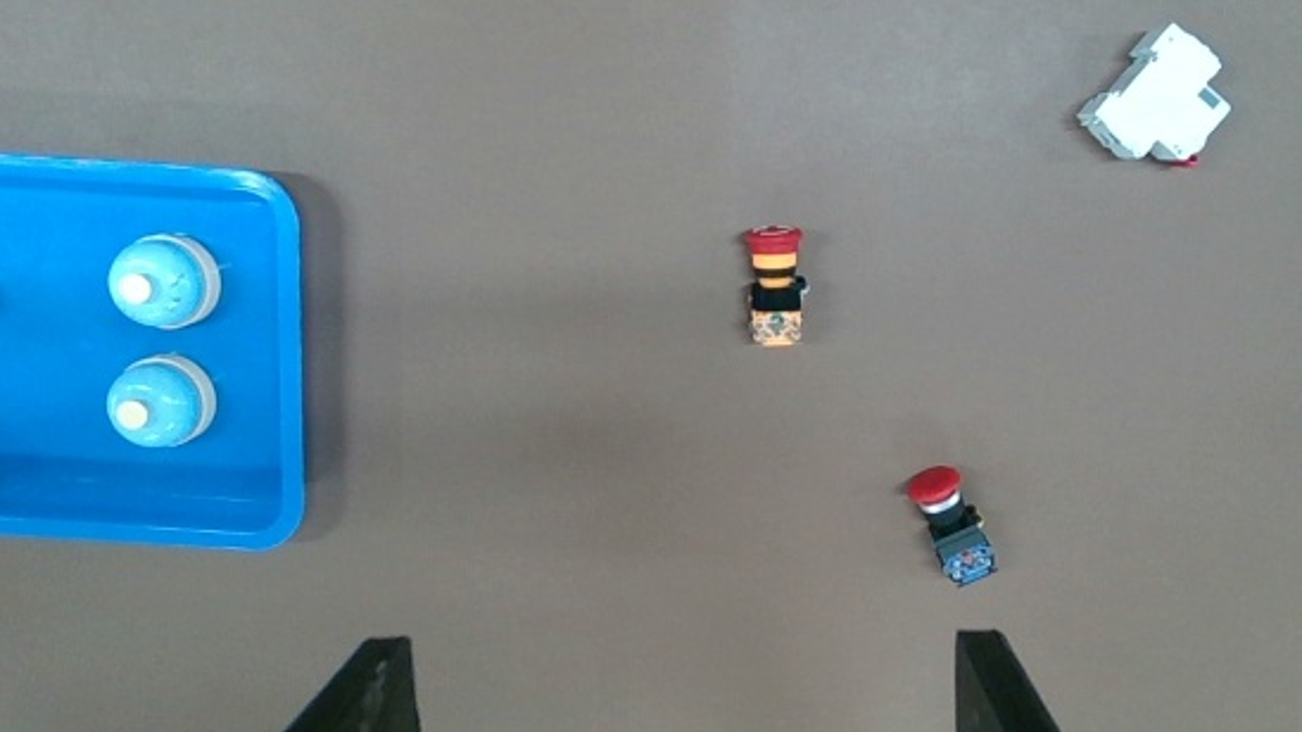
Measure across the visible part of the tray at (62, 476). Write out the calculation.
True size ≈ 26.2 cm
Edge pixels: (142, 162), (142, 540)
Apparent size = 540 − 162 = 378 px
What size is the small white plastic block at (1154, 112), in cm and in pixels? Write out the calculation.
True size ≈ 8.4 cm
Edge pixels: (1119, 155), (1208, 50)
Apparent size = √((1208 − 1119)² + (155 − 50)²) = 138 px
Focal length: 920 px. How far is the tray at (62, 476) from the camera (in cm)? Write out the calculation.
Distance = focal length × true size ÷ apparent size = 920 × 26.2 ÷ 378 = 63.8 cm
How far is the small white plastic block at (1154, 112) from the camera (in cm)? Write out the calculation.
Distance = focal length × true size ÷ apparent size = 920 × 8.4 ÷ 138 = 56.0 cm
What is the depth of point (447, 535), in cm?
66.7
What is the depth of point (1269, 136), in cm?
61.5
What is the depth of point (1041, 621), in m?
0.676
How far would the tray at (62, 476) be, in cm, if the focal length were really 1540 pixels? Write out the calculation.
Distance = focal length × true size ÷ apparent size = 1540 × 26.2 ÷ 378 = 106.7 cm
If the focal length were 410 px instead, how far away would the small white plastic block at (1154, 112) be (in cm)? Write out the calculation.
Distance = focal length × true size ÷ apparent size = 410 × 8.4 ÷ 138 = 25.0 cm
